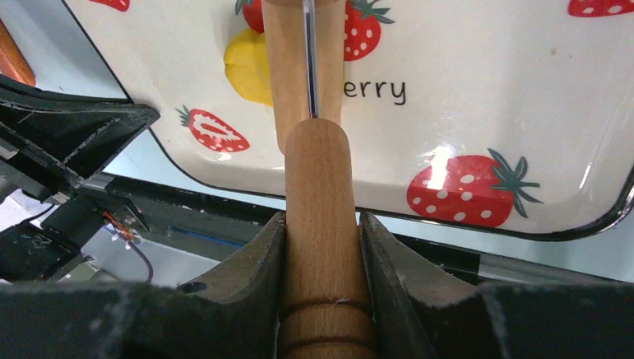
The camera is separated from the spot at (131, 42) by 27.0 cm.
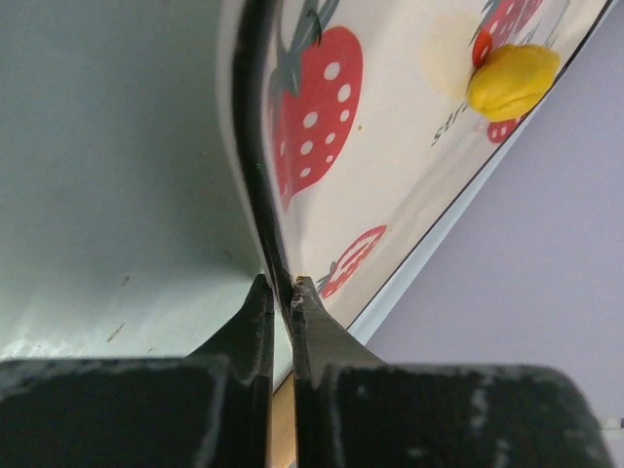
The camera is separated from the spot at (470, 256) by 68.4 cm.
